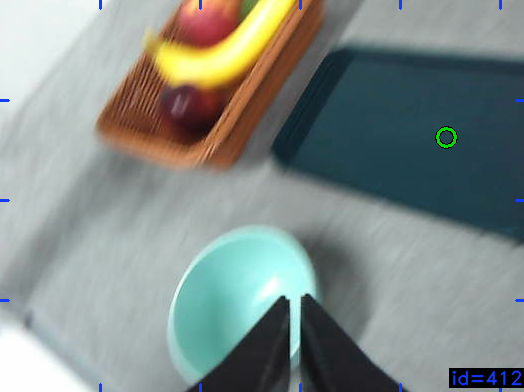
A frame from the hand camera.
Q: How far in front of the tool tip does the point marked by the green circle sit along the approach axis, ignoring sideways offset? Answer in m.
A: roughly 0.271 m
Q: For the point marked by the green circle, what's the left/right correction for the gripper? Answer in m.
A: 0.128 m to the right
